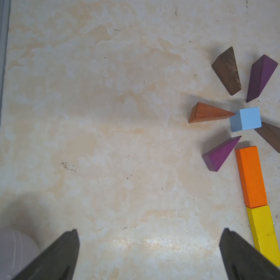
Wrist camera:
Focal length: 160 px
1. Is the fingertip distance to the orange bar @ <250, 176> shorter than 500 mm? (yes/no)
Yes.
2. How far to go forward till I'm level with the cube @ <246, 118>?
About 0.167 m along the axis.
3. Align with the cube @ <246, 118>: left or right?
Hmm, right.
